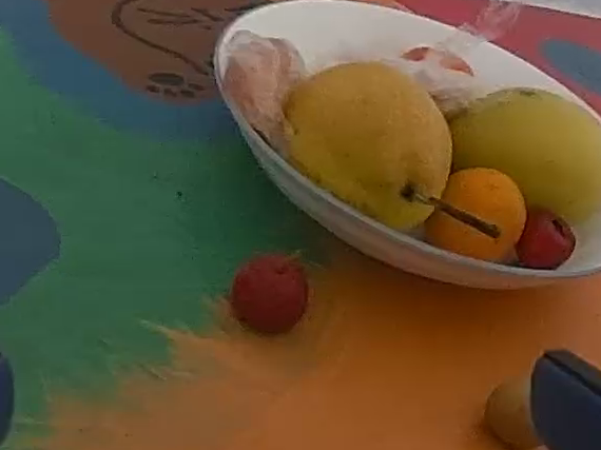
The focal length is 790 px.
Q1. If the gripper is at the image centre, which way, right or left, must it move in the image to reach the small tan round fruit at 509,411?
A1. Right

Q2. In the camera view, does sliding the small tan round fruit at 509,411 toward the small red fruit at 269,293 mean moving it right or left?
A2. Left

